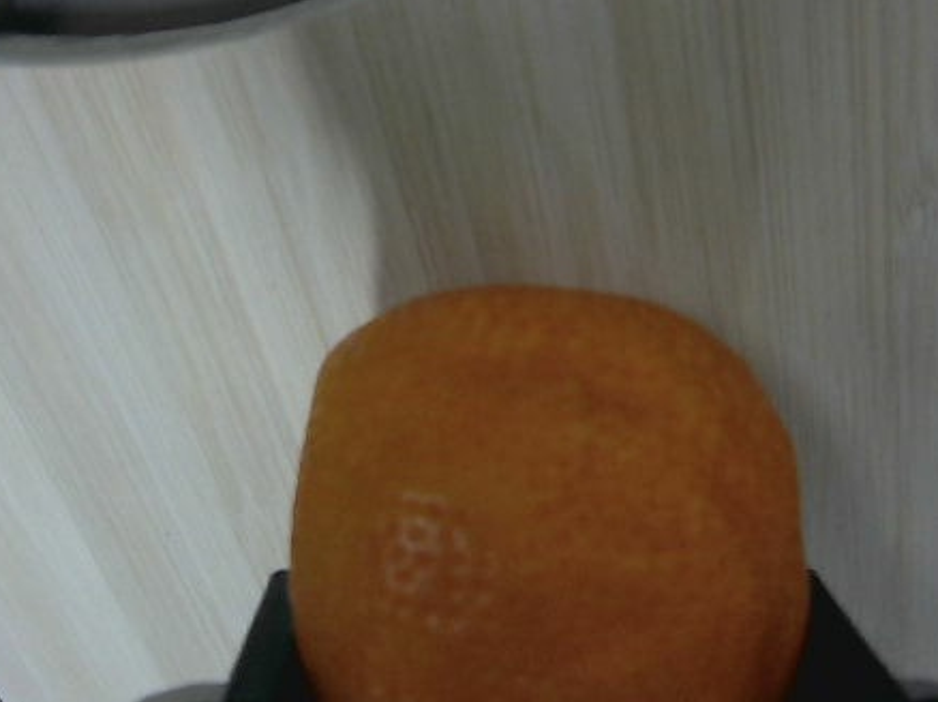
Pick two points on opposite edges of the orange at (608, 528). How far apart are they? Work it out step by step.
Real size ≈ 6.5 cm
Endpoints: (294, 528), (799, 528)
Size in pixels = 799 − 294 = 505 px
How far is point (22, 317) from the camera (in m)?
0.20
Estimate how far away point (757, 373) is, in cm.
17.2
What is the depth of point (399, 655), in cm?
11.7
